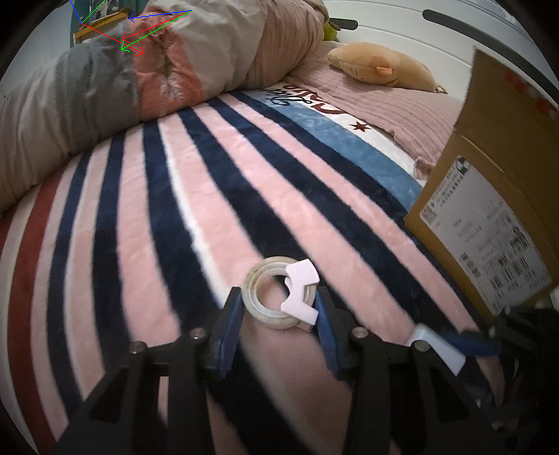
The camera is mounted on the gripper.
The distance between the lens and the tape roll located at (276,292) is 0.137 m.
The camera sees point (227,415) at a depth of 0.086 m.
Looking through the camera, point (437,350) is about 0.102 m away.
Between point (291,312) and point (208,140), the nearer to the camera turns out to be point (291,312).
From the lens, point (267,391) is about 0.098 m away.
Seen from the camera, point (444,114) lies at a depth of 0.229 m.
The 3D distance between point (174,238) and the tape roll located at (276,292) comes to 0.091 m.
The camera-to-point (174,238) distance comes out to 0.157 m.
